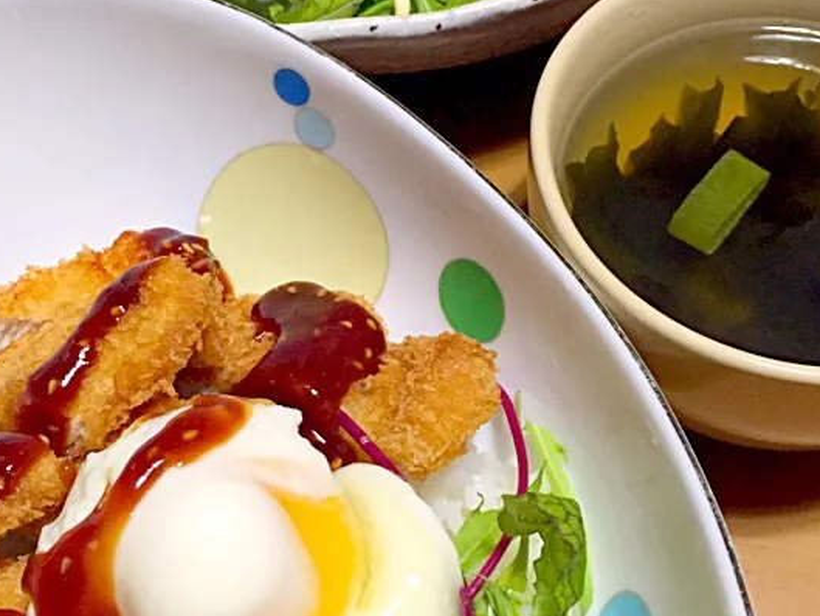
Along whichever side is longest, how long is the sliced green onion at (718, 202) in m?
roughly 0.02 m
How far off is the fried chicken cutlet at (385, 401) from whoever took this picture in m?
roughly 0.34 m
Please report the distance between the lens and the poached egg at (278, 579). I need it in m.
roughly 0.30 m
